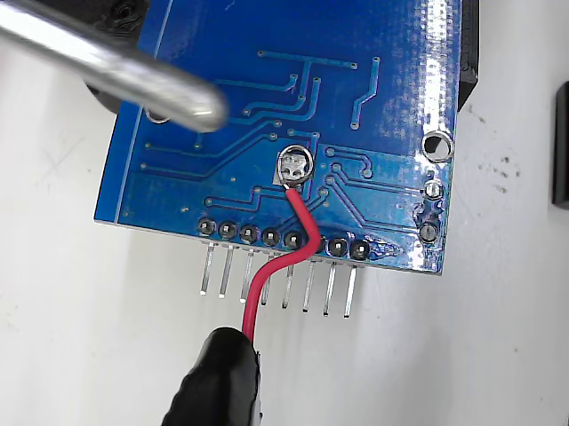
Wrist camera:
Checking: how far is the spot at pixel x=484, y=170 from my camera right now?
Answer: It's about 23.3 centimeters away.
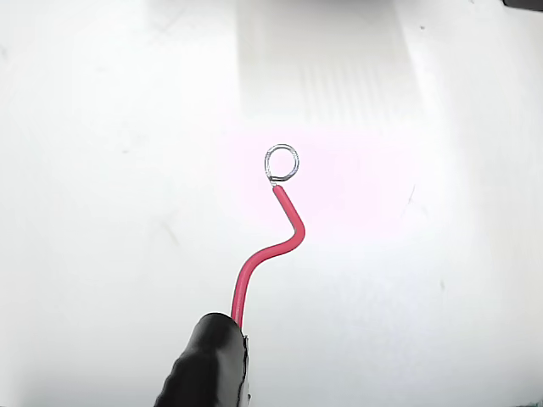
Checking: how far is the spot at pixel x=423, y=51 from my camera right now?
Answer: It's about 30.1 centimeters away.
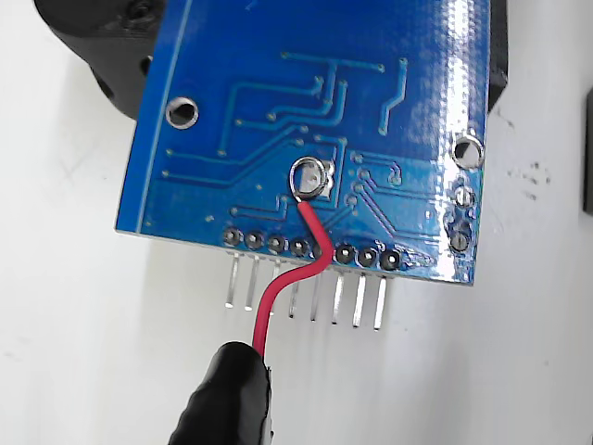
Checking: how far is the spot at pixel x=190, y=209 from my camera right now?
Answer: It's about 15.2 centimeters away.
